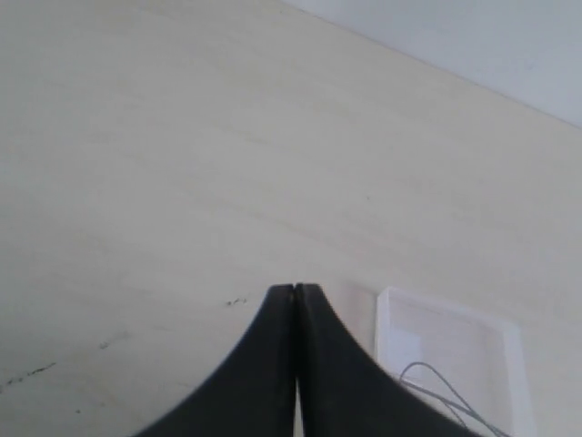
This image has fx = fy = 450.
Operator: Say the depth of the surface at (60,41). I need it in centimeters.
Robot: About 39 centimeters.
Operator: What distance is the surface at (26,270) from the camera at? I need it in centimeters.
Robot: It's roughly 27 centimeters from the lens.
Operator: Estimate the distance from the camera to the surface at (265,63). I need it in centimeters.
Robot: The camera is 46 centimeters from the surface at (265,63).
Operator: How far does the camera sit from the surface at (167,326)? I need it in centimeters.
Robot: Maybe 28 centimeters.
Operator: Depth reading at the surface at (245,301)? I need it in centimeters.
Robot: 31 centimeters or so.
